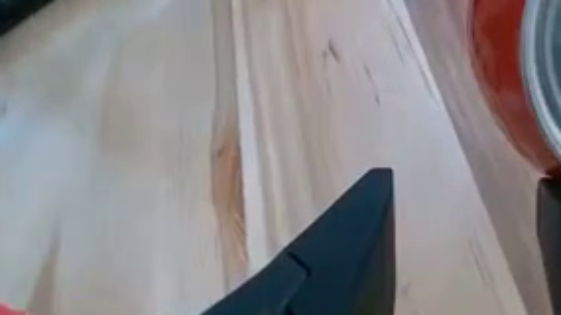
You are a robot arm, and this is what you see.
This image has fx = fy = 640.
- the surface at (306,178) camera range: 24.7 centimetres
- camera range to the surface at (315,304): 6.4 centimetres
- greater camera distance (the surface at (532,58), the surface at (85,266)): The surface at (85,266)
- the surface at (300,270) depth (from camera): 7.1 centimetres
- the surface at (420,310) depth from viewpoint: 19.3 centimetres
